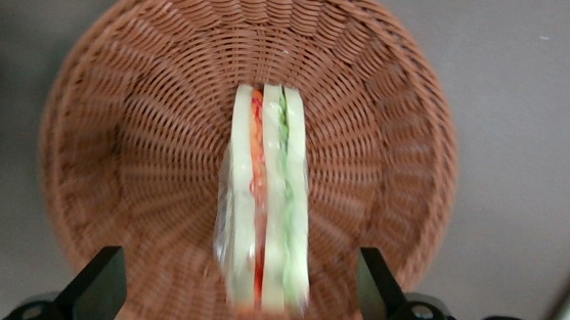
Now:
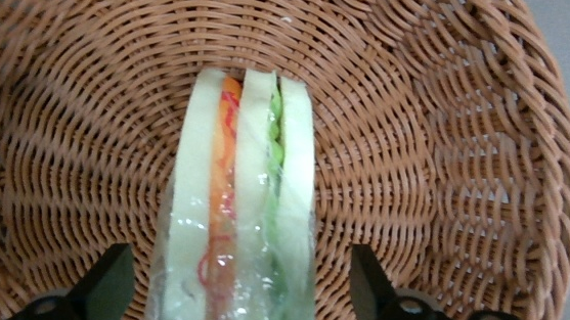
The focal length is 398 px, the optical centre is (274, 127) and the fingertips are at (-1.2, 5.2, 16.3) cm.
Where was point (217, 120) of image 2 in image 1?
[250, 114]
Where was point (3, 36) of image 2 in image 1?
[122, 73]
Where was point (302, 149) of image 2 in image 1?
[298, 128]
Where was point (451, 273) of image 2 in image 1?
[395, 200]
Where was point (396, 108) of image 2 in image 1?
[355, 101]
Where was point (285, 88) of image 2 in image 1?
[287, 94]
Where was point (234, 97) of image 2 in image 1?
[259, 101]
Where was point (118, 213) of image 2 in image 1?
[191, 175]
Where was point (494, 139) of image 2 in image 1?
[410, 117]
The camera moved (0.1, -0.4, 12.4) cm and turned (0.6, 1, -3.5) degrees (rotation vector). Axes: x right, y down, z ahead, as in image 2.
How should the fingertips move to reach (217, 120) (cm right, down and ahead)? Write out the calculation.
Match in image 1: (250, 114)
Lens distortion: small
Without the rotation = (250, 114) rotated by (-0.6, -1, 3.5) degrees = (244, 117)
Disparity in x = 244 - 217 = 27 px
Pixels from centre = 244 - 274 = -30 px
Depth = (focal length * move right - pixels from centre * move ahead) / disparity = (398 * 0.1 - (-30) * 12.4) / 27 = (39.8 - (-372)) / 27 = 411.8 / 27 = 15.3 cm
Right of the camera = (x - centre x) * depth / focal length = (217 - 274) * 15.3 / 398 = -2.2 cm
Down from the camera = (y - centre y) * depth / focal length = (120 - 127) * 15.3 / 398 = -0.3 cm
From the fingertips = (right, down, depth) - fingertips = (-2.2, -0.3, 15.3) - (-1.2, 5.2, 16.3) = (-1.0, -5.5, -1.0) cm
Would the fingertips close on that exact spot? no
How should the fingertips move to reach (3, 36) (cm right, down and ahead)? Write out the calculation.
Match in image 1: (122, 73)
Lens distortion: small
Without the rotation = (122, 73) rotated by (-0.6, -1, 3.5) degrees = (118, 67)
Disparity in x = 118 - 3 = 115 px
Pixels from centre = 118 - 274 = -156 px
Depth = (focal length * move right - pixels from centre * move ahead) / disparity = (398 * 0.1 - (-156) * 12.4) / 115 = (39.8 - (-1934.4)) / 115 = 1974.2 / 115 = 17.2 cm
Right of the camera = (x - centre x) * depth / focal length = (3 - 274) * 17.2 / 398 = -11.7 cm
Down from the camera = (y - centre y) * depth / focal length = (36 - 127) * 17.2 / 398 = -3.9 cm
From the fingertips = (right, down, depth) - fingertips = (-11.7, -3.9, 17.2) - (-1.2, 5.2, 16.3) = (-10.5, -9.1, 0.9) cm
Would the fingertips close on that exact spot? no
